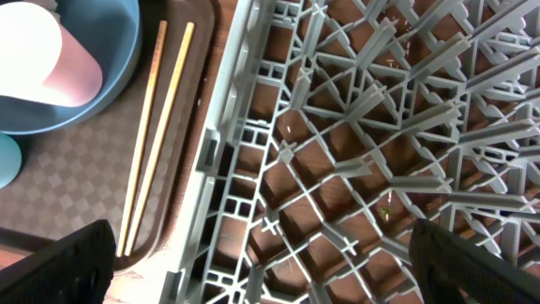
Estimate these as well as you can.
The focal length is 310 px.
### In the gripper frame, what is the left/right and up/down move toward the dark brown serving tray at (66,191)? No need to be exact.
left: 19 cm / down: 11 cm

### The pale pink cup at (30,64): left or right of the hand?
left

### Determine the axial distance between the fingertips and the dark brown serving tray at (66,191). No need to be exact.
18 cm

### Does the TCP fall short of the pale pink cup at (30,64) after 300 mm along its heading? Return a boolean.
false

